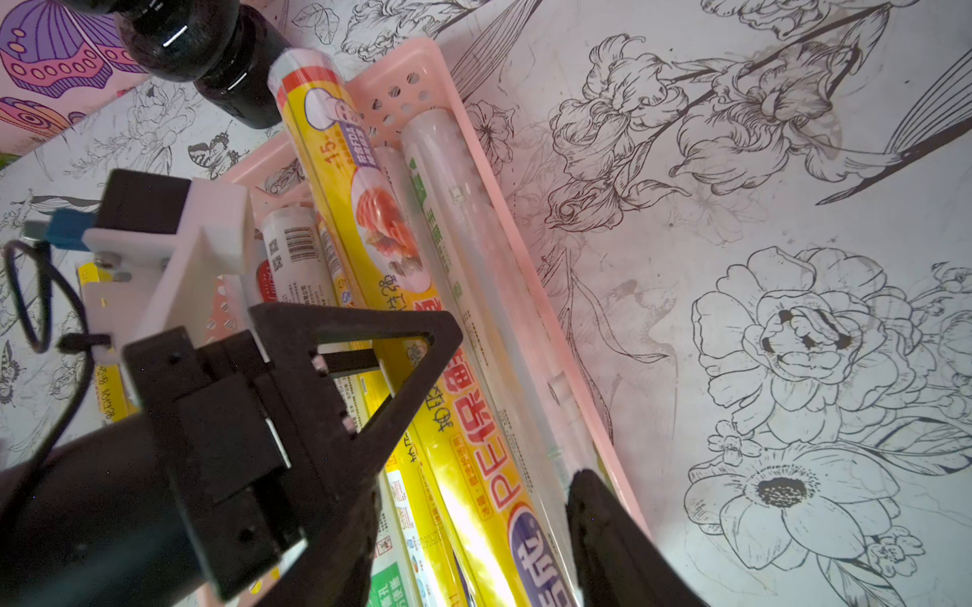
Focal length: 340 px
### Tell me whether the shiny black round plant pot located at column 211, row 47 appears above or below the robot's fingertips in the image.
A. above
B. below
A.

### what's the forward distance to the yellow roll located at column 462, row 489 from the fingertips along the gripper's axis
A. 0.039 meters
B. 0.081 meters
A.

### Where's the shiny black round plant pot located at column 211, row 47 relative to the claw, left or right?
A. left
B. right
A.

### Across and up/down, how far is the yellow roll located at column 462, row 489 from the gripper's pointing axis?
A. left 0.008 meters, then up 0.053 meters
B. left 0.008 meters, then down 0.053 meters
B.

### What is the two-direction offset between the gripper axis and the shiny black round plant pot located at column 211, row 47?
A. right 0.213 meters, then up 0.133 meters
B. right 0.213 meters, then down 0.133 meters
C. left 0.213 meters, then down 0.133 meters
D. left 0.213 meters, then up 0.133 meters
D.

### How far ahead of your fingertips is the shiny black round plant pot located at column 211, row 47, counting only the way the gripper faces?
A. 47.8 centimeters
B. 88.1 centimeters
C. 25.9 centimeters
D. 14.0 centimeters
C.

